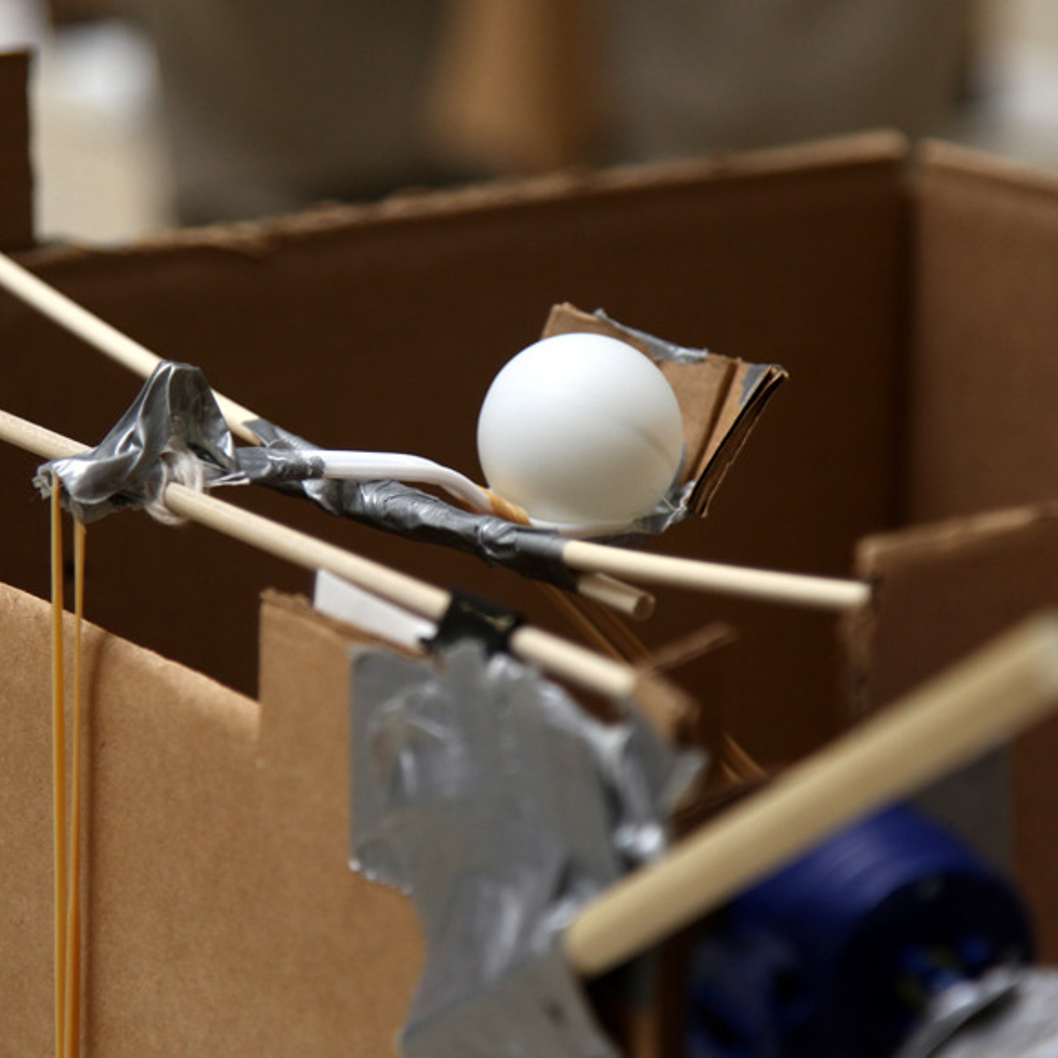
Distance between the white ping pong ball at [580, 433] and the spot at pixel [321, 336] please
roughly 23.4 cm
Distance between the thin wooden stick at [243, 520] and the spot at pixel [68, 697] please
roughly 5.0 cm
Distance between the spot at pixel [289, 400] and the spot at pixel [639, 487] please
roughly 22.9 cm
Between the spot at pixel [639, 487] and the spot at pixel [289, 400], which is further from where the shot was taken?
the spot at pixel [289, 400]
What's the camera depth reading for the thin wooden stick at [243, 520]?
roughly 57.1 cm
What's the distance to the white ping pong ball at [580, 433] from the camera position?
roughly 62.3 cm
Estimate depth: the spot at pixel [321, 336].
roughly 84.6 cm
Please report the distance between the lens and the spot at pixel [68, 697].
roughly 58.7 cm
